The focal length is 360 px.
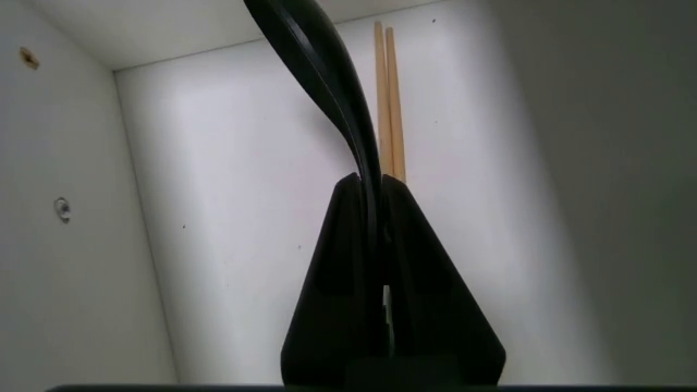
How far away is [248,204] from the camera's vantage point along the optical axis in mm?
196

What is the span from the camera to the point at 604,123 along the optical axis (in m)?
0.185

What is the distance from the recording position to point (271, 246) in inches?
7.60

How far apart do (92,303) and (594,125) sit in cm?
25.0

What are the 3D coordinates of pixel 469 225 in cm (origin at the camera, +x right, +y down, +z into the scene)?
(6.5, 1.6, 18.9)

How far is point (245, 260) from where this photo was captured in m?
0.193

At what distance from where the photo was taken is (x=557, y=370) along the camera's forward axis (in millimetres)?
182

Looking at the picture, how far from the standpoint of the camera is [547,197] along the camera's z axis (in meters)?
0.182

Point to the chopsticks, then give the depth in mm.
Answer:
(388,98), 199 mm

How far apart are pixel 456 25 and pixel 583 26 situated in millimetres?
64

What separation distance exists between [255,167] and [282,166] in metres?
0.015

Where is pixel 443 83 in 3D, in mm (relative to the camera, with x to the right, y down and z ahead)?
(53, -61, 194)

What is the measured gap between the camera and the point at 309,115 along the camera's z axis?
198 mm

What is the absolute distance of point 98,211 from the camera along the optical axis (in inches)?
6.44

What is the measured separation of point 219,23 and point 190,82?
38 mm
